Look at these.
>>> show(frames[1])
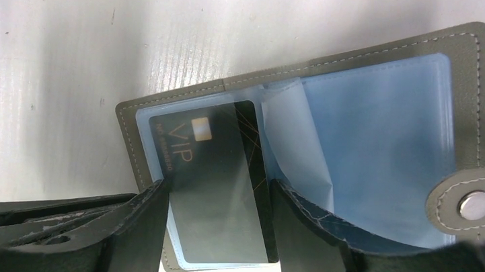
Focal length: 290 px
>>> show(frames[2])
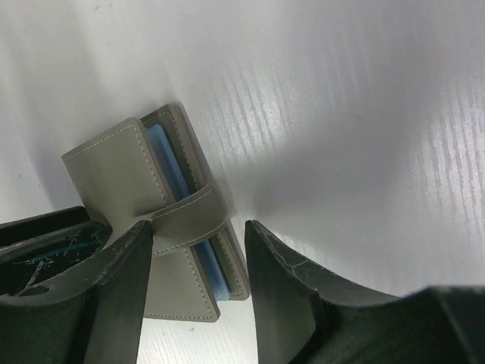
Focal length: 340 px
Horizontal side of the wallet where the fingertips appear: right
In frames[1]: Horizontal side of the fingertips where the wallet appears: right
